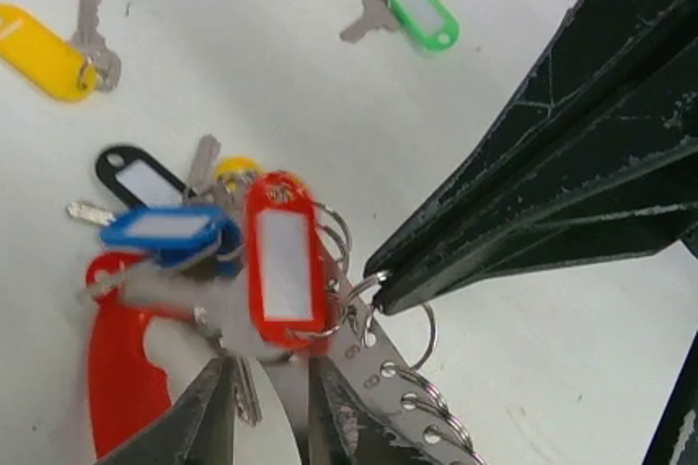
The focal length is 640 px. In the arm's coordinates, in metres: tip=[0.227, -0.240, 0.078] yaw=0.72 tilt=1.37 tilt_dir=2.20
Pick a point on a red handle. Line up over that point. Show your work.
Red handle: pixel (129, 395)
Where the gripper would land: (182, 436)
Gap right in the picture: about -0.021 m
Gap up in the picture: about 0.006 m
Picture right, in the arm's axes = (cos(yaw), sin(yaw)) = (cos(0.72), sin(0.72)) = (0.752, 0.659)
Picture up, in the arm's axes = (-sin(yaw), cos(yaw)) = (-0.659, 0.752)
Move = gap right * picture right + gap up * picture up = -0.021 * (0.752, 0.659) + 0.006 * (-0.659, 0.752) = (-0.020, -0.009) m
Goal = tip + move = (0.227, -0.240) + (-0.020, -0.009) = (0.207, -0.249) m
Distance to move = sqrt((-0.020)^2 + (-0.009)^2) = 0.022 m
Lined up before the move (within 0.02 m)? 0.022 >= 0.02, so no
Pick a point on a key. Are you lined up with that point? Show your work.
Key: pixel (90, 43)
Where the gripper would land: (182, 436)
Gap right in the picture: about -0.049 m
Gap up in the picture: about 0.148 m
Picture right, in the arm's axes = (cos(yaw), sin(yaw)) = (cos(0.72), sin(0.72)) = (0.752, 0.659)
Picture up, in the arm's axes = (-sin(yaw), cos(yaw)) = (-0.659, 0.752)
Move = gap right * picture right + gap up * picture up = -0.049 * (0.752, 0.659) + 0.148 * (-0.659, 0.752) = (-0.134, 0.079) m
Goal = tip + move = (0.227, -0.240) + (-0.134, 0.079) = (0.093, -0.161) m
Distance to move = sqrt((-0.134)^2 + 0.079^2) = 0.156 m
Lined up (within 0.02 m)? 0.156 >= 0.02, so no
